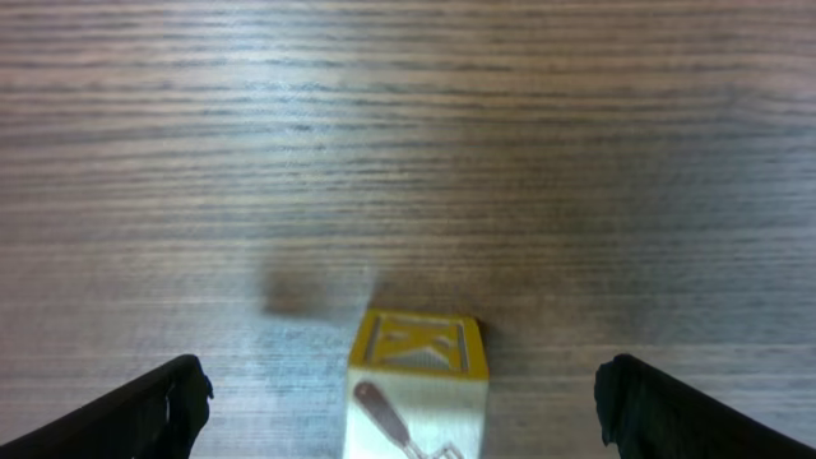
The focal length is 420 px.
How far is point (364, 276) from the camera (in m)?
0.111
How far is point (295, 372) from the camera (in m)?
0.120
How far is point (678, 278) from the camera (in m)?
0.105
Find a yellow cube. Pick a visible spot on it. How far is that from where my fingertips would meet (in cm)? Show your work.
Where the fingertips would meet: at (404, 377), depth ≈ 9.5 cm
Yellow cube: at (417, 364), depth ≈ 8.7 cm
Forward = object depth − fingertip depth = 8.7 − 9.5 = -0.8 cm
Right of the fingertips ≈ 0.3 cm
Down from the fingertips ≈ -0.6 cm
Total distance = √(forward² + right² + down²) = √((-0.8)² + 0.3² + (-0.6)²) = 1.0 cm
